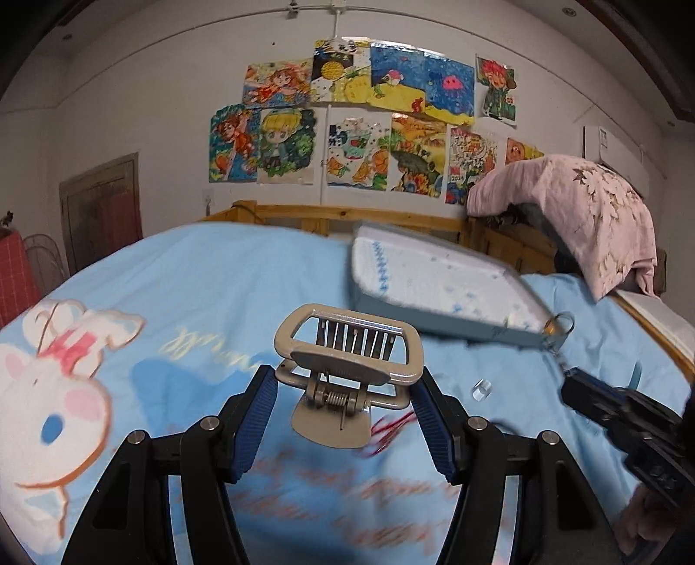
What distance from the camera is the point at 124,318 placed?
204 millimetres

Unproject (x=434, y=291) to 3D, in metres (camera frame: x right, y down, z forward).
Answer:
(0.133, -0.018, 0.380)

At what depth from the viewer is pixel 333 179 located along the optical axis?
42.19 inches

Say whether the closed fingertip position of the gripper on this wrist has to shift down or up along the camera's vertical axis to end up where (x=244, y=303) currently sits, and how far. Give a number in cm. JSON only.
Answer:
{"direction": "up", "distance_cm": 3.5}

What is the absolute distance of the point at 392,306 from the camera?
283 millimetres

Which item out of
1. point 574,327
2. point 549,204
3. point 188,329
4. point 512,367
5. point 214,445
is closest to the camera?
point 214,445

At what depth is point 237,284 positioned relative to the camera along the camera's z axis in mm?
281

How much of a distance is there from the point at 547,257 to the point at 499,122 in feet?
2.54

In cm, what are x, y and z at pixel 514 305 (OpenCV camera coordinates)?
(31.1, 0.3, 41.5)

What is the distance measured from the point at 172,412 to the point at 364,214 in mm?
1079

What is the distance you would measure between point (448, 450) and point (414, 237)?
1.540 ft

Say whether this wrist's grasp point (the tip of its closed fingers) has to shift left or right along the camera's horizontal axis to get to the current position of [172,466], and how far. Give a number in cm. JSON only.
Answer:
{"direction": "left", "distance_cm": 5.2}

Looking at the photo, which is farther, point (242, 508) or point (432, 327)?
point (432, 327)

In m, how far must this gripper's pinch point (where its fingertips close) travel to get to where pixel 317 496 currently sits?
0.09

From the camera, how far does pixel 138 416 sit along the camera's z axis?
0.421ft

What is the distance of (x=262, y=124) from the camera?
0.94 m

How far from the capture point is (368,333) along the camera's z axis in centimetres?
11.8

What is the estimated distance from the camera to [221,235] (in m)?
0.37

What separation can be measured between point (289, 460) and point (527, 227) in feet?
3.32

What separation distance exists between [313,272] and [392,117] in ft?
3.28

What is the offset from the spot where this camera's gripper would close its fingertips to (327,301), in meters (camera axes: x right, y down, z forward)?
(-0.019, -0.037, 0.182)

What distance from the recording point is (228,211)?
933mm

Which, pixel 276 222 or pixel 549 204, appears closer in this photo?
pixel 549 204

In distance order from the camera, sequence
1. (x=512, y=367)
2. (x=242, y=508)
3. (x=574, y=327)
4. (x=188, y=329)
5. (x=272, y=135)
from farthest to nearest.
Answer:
(x=272, y=135) > (x=574, y=327) > (x=512, y=367) > (x=188, y=329) > (x=242, y=508)

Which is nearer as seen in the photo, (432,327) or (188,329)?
(188,329)

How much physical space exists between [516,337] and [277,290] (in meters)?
0.31

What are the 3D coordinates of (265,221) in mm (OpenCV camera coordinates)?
(-346, -359, 1110)
